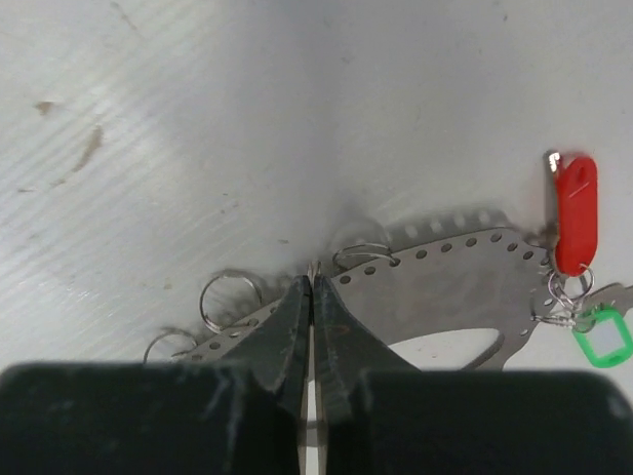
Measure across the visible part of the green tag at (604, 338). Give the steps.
True span: about 2.4 cm
Opposite edges: (582, 351), (627, 326)
Apparent span = sqrt((627 - 582)^2 + (351 - 326)^2) = 51 px
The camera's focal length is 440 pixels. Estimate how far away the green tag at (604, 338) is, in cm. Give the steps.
Depth = focal length * true span / apparent span = 440 * 2.4 / 51 = 20.7 cm
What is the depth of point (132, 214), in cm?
15.0
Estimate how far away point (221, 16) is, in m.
0.123
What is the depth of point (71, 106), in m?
0.130
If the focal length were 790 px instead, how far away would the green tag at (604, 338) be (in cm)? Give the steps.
Depth = focal length * true span / apparent span = 790 * 2.4 / 51 = 37.2 cm
